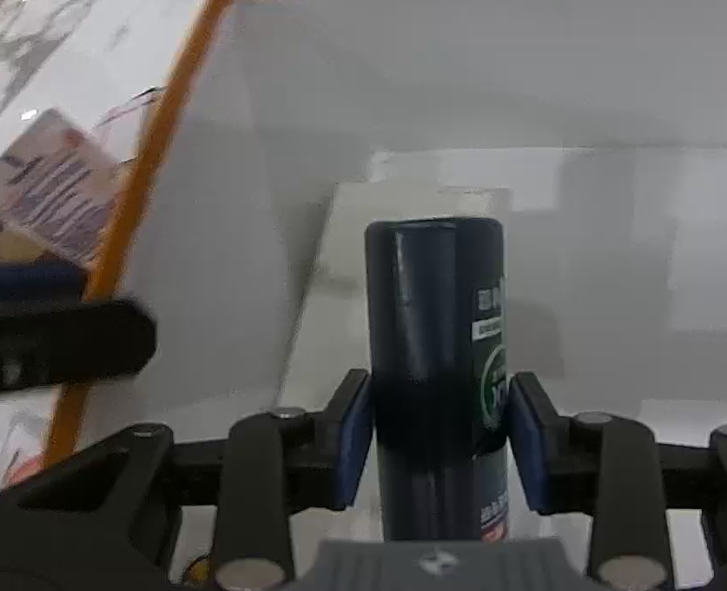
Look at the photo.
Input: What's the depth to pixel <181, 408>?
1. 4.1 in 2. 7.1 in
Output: 2.
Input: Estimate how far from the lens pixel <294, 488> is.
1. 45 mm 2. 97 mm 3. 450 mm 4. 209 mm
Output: 2.
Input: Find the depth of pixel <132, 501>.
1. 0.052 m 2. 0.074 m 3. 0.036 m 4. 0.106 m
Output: 2.
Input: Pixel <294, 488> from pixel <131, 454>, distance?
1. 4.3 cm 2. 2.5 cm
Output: 2.
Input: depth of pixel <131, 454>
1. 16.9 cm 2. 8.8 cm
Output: 2.
